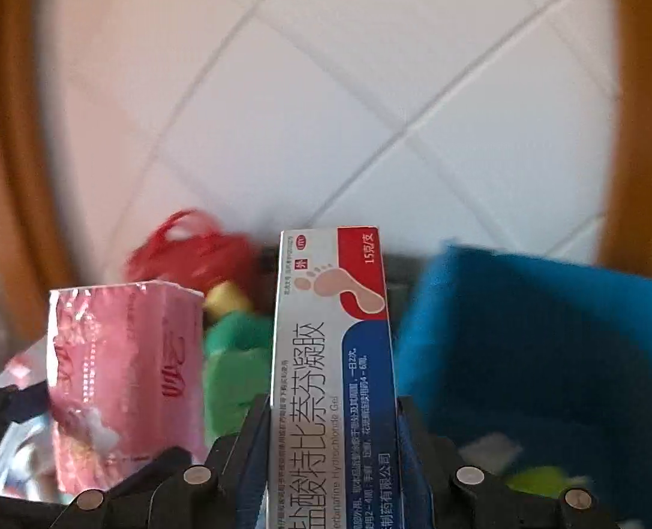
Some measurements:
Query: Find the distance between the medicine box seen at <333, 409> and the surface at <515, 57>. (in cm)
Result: 74.5
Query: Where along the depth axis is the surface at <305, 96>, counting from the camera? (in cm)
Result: 70.6
